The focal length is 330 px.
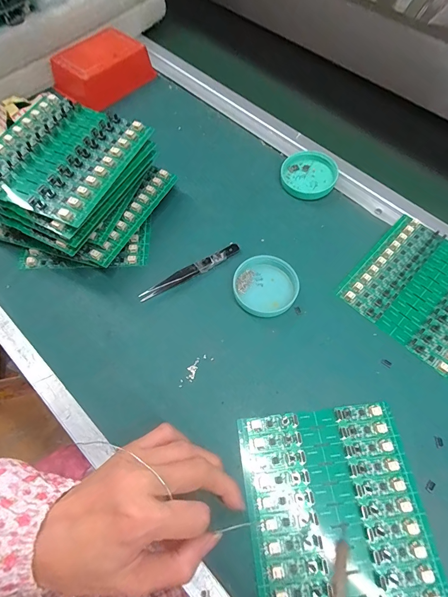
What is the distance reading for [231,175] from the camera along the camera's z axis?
417mm

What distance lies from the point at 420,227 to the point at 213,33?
19.52 inches

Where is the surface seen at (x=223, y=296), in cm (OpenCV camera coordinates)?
(0.0, -0.2, 33.0)

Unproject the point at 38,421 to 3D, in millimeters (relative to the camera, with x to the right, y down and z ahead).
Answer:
(-573, 380, 1004)

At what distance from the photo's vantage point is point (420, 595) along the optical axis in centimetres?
22.9

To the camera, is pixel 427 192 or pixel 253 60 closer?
pixel 427 192

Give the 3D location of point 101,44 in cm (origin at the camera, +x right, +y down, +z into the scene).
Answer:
(-17.5, -36.3, 46.5)

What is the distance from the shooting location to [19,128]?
0.331m

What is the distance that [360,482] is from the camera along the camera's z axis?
0.260 metres

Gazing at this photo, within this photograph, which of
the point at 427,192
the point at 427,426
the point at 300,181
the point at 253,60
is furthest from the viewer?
the point at 253,60

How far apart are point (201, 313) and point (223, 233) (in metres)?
0.102

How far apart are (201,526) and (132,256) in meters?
0.251

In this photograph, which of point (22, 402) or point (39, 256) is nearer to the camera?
point (39, 256)

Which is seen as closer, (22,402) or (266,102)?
(266,102)

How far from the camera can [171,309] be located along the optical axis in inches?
12.83

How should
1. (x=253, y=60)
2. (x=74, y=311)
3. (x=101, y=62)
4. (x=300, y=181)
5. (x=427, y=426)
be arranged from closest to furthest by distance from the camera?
1. (x=427, y=426)
2. (x=74, y=311)
3. (x=300, y=181)
4. (x=101, y=62)
5. (x=253, y=60)

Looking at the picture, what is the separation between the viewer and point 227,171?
0.419 metres

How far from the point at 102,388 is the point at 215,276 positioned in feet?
0.501

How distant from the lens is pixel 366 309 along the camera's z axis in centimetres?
32.8

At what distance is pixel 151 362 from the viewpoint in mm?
303

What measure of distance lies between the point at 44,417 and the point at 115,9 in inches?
40.81

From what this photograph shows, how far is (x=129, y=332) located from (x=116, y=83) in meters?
0.390

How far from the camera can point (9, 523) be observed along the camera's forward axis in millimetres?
206
